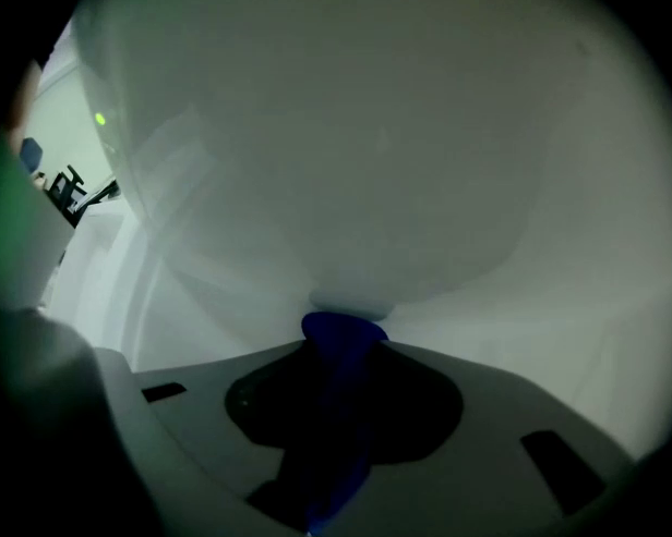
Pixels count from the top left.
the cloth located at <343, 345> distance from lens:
10.1 centimeters.
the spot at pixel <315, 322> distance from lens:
10.7 centimeters.
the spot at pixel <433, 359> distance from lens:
6.7 centimeters.
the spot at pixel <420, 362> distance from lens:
6.7 centimeters.
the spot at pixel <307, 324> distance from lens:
10.7 centimeters.
